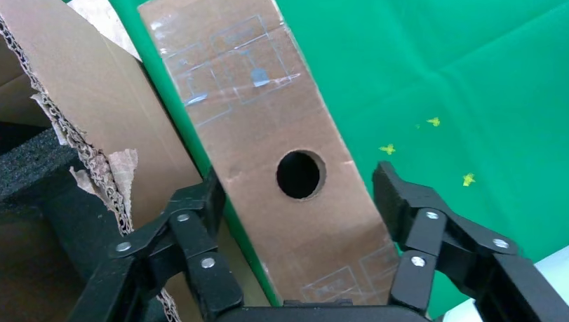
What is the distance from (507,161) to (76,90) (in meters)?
0.457

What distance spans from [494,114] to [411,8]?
16.6cm

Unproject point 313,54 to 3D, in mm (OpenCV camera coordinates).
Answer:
(35, -126, 362)

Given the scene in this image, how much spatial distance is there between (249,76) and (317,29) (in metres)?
0.256

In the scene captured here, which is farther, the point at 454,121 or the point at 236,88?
the point at 454,121

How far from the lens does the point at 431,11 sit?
0.363 metres

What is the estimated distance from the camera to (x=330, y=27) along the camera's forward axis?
0.360 meters

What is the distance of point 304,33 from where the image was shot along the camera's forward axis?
360 mm

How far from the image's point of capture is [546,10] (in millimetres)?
368

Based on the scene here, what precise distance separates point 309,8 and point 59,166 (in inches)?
13.04

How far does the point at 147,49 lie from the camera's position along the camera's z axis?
1.178 ft

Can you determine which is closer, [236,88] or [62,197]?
[236,88]

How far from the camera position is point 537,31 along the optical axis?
1.213ft

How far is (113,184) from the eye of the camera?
178 mm

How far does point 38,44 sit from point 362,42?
1.015 ft

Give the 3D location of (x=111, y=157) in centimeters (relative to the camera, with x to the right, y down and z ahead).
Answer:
(-10.6, -0.2, 18.5)

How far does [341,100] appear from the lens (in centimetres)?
36.6

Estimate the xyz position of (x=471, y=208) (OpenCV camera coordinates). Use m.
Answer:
(0.235, 0.060, 0.383)

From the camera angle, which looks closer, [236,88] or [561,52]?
[236,88]

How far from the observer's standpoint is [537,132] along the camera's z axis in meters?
0.381

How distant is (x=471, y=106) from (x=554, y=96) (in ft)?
0.346
